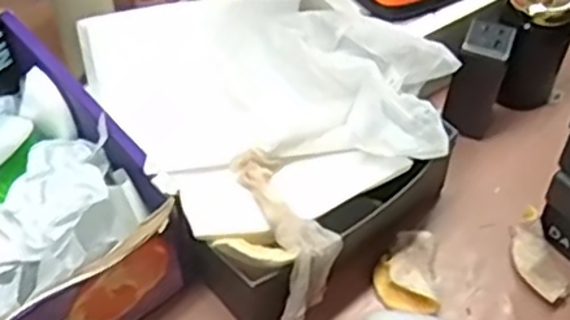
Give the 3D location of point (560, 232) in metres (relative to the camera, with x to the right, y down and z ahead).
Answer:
(0.262, 0.068, 0.761)

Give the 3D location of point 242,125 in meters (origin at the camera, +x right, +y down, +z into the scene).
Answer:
(-0.043, -0.035, 0.797)

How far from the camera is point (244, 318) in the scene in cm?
73.4

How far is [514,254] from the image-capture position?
30.25 inches

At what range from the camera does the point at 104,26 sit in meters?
0.788

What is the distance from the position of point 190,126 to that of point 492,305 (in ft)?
1.120

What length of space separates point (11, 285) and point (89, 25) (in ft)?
0.929

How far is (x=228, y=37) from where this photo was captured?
2.551ft

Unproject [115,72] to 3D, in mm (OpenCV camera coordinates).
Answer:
(-172, -89, 794)

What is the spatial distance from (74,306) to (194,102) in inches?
9.96

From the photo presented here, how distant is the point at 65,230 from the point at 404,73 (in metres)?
0.343

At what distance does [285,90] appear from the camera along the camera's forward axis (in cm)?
78.1

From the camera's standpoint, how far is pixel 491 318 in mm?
739

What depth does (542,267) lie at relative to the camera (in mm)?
747

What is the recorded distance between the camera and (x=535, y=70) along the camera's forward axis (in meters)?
0.853

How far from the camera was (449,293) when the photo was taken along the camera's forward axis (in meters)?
0.755
